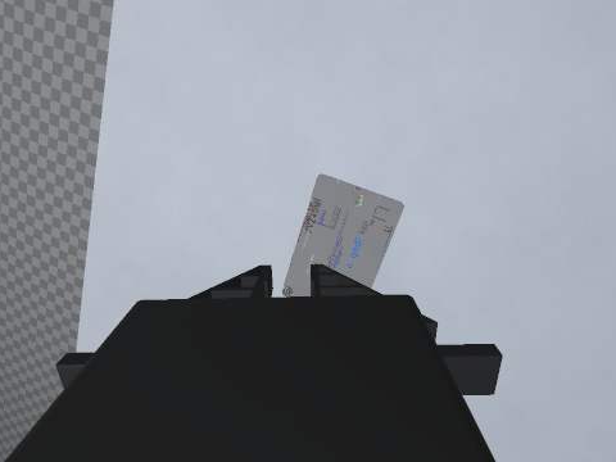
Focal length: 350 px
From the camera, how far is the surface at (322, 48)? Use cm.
About 19.2 centimeters from the camera.
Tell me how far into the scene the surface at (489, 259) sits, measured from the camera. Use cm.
Maybe 19.5 centimeters.
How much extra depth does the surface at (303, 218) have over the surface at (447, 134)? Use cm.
It's 3.5 centimeters deeper.
